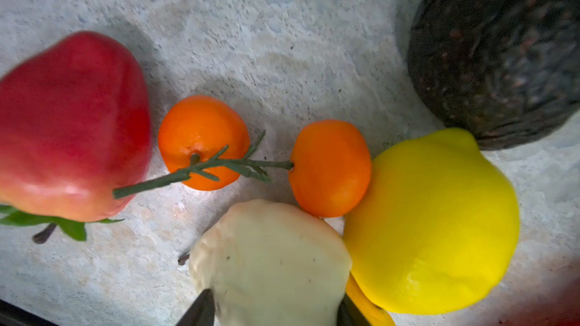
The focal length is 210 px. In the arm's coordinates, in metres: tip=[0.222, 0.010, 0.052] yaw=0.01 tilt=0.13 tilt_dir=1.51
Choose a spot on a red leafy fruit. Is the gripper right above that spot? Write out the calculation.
Red leafy fruit: pixel (61, 126)
Spot straight below the gripper: (268, 300)
Error right in the picture ≈ -0.074 m
Error up in the picture ≈ 0.071 m
Picture right, in the arm's axes = (cos(yaw), sin(yaw)) = (cos(0.01), sin(0.01)) = (1.000, 0.010)
Picture up, in the arm's axes = (-sin(yaw), cos(yaw)) = (-0.010, 1.000)
Move = error right · picture right + error up · picture up = -0.074 · (1.000, 0.010) + 0.071 · (-0.010, 1.000) = (-0.075, 0.070) m
Goal = tip + move = (0.222, 0.010) + (-0.075, 0.070) = (0.147, 0.080) m
Distance to move = √((-0.075)² + 0.070²) = 0.103 m
Lined up (within 0.02 m)? 0.103 ≥ 0.02, so no
